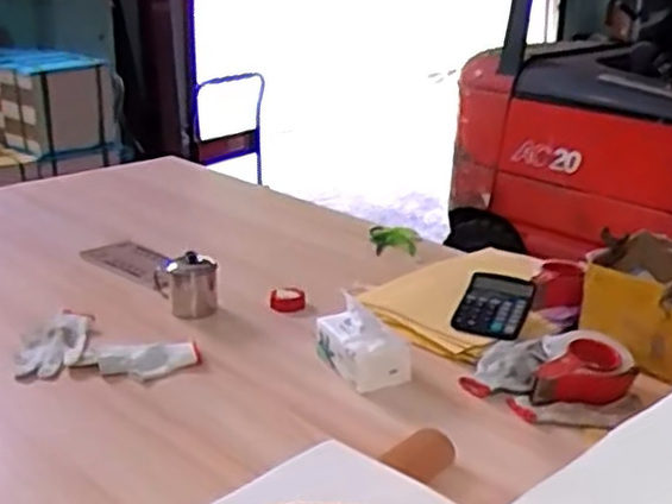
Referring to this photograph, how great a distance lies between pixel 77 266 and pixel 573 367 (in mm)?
1302

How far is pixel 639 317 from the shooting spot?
1309 millimetres

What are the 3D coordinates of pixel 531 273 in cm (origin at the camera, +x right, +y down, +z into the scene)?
(36.4, 4.1, 156.6)

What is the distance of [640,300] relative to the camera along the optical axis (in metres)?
1.307

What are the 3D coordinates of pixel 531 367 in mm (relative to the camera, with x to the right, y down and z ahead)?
(309, 184, 1329)

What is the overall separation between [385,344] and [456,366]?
128mm

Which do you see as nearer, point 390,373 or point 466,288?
point 390,373

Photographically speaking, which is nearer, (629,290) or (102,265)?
(629,290)

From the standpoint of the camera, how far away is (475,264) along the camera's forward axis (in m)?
1.631

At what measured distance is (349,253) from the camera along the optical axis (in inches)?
76.21

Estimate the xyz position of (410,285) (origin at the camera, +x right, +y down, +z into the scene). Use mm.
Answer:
(141, 64, 1581)

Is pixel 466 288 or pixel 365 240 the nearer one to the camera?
pixel 466 288

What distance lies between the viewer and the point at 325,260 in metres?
1.958

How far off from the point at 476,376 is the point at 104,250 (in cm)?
113.5

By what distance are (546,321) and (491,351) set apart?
172 mm

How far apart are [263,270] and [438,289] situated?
642mm

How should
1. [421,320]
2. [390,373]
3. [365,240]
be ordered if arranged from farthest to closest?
[365,240] > [421,320] > [390,373]

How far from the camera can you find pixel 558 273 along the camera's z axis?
155.7 cm

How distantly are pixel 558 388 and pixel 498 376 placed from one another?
0.101 metres

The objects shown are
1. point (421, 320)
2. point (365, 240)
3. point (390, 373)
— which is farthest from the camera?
point (365, 240)

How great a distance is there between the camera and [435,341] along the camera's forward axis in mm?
1397

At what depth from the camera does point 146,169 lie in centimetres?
230.8

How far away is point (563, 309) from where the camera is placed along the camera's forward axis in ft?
4.888
